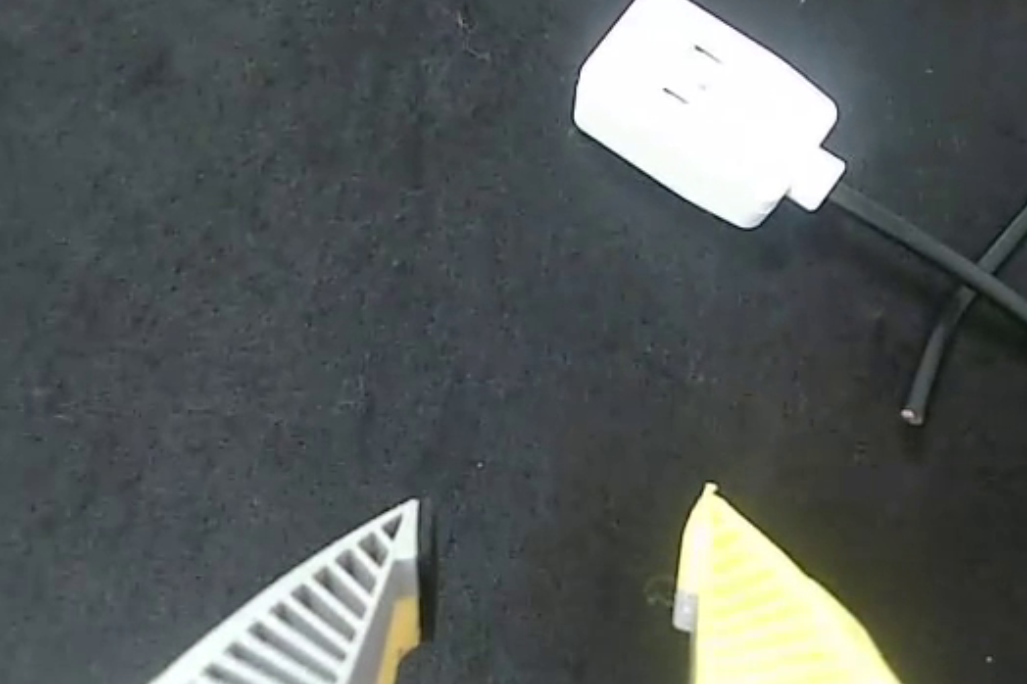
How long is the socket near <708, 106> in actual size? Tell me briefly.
56 millimeters, roughly.
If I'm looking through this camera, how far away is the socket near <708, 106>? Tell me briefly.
About 180 millimeters from the camera.
